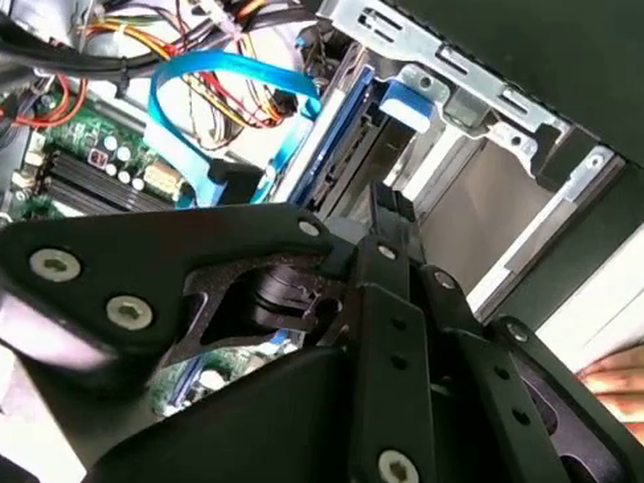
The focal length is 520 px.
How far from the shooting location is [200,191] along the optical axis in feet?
0.45

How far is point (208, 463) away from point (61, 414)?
20 millimetres

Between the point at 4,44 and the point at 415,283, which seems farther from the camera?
the point at 4,44

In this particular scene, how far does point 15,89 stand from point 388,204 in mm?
243

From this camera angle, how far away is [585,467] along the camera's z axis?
9.9cm

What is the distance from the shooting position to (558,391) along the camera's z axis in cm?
10.5

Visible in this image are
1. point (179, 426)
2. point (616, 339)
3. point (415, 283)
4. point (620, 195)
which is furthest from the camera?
point (616, 339)

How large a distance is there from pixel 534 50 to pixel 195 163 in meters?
0.10

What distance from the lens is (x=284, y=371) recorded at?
0.266ft

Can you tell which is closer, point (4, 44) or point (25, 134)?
point (4, 44)

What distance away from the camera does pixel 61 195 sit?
350 millimetres

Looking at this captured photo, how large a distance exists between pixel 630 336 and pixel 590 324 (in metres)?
0.03

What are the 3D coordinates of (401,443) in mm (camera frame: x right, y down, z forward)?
(10, 27, 68)

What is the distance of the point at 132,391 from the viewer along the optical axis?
7.2cm

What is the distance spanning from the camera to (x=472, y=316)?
12.3 centimetres

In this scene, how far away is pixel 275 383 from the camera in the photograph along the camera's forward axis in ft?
0.26

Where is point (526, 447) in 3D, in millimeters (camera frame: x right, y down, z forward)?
(32, 32, 78)

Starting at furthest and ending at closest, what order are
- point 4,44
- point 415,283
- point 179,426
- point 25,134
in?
1. point 25,134
2. point 4,44
3. point 415,283
4. point 179,426

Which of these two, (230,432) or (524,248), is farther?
(524,248)

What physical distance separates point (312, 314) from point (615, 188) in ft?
0.35

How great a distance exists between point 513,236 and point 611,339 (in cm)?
24.6

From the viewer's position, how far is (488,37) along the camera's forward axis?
0.14 metres

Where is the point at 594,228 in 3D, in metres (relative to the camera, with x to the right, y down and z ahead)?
(0.088, -0.004, 0.165)
